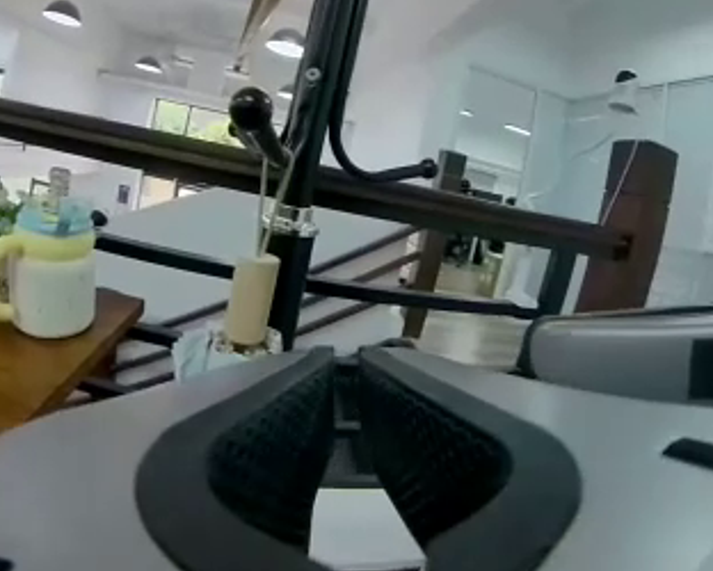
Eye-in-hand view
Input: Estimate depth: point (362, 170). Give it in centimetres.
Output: 30.8 centimeters
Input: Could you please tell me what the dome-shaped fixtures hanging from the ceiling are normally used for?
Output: Lighting the room
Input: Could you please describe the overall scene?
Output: This is a bright indoor space with white walls, hanging lamps and glass panels. Dark railings and a black pole stand behind a grey surface, with a wooden surface on the left. The dark jaws of a gripper are in the foreground.
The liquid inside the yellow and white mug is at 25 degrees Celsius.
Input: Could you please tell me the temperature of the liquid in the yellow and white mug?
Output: 25 degrees Celsius
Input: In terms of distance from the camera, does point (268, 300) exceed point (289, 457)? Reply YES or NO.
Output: YES
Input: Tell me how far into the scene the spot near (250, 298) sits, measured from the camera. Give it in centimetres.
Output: 23.2 centimeters
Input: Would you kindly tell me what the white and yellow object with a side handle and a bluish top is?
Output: A mug or handled jar
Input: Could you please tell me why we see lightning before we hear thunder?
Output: Light travels much faster through air than sound does.
